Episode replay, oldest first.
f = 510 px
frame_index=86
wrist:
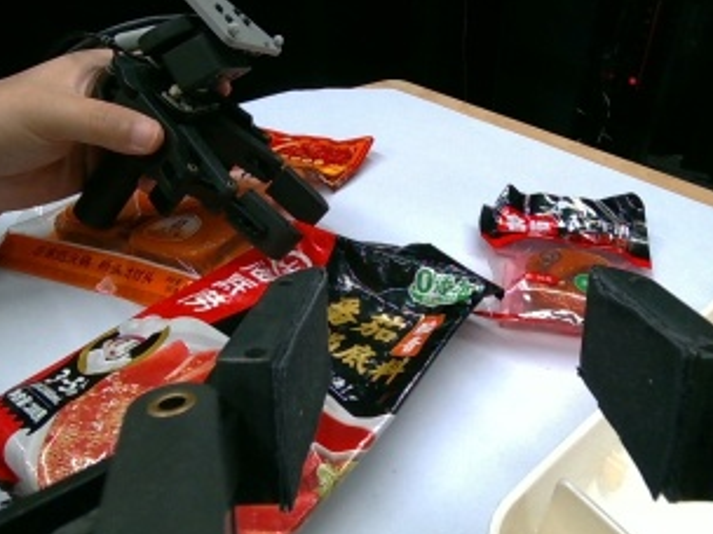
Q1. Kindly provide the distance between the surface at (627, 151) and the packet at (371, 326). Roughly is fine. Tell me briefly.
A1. Around 197 cm, point to point.

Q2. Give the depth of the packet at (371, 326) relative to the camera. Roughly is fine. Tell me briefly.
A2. Close to 26 cm.

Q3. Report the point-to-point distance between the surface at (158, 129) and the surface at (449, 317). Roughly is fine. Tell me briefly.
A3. approx 18 cm

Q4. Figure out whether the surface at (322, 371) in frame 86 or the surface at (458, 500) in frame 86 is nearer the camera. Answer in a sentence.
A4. The nearer one is the surface at (322, 371) in frame 86.

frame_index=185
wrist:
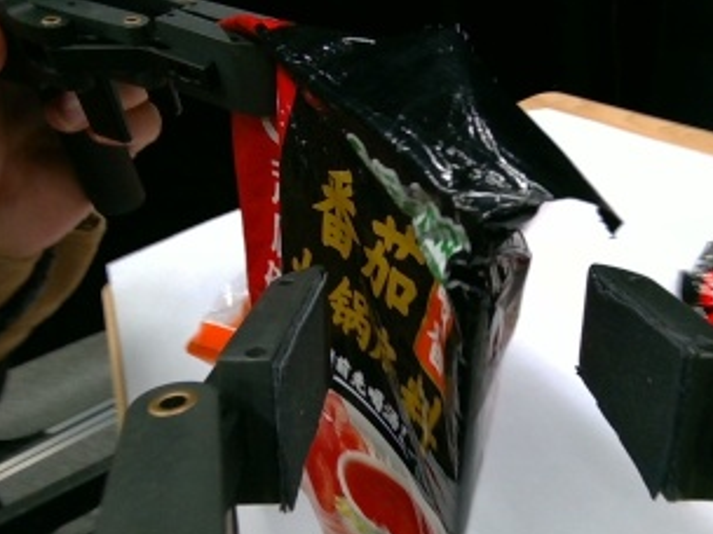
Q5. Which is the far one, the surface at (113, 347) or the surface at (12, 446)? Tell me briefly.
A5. The surface at (12, 446), I'd say.

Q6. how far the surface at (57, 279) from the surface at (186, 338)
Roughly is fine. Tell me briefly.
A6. About 12 cm, straight-line.

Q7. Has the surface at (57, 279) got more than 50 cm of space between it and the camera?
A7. No.

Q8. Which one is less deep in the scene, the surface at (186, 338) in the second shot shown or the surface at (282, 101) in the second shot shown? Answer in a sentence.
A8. The surface at (282, 101) in the second shot shown sits closer.

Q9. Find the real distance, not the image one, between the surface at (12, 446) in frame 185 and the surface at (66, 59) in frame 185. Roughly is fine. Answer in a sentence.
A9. It's about 150 cm.

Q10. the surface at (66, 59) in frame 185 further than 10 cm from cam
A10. Yes.

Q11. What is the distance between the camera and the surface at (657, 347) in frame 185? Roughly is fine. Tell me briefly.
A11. Looks like 7 cm.

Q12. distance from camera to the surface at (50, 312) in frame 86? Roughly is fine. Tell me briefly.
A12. Roughly 32 cm.

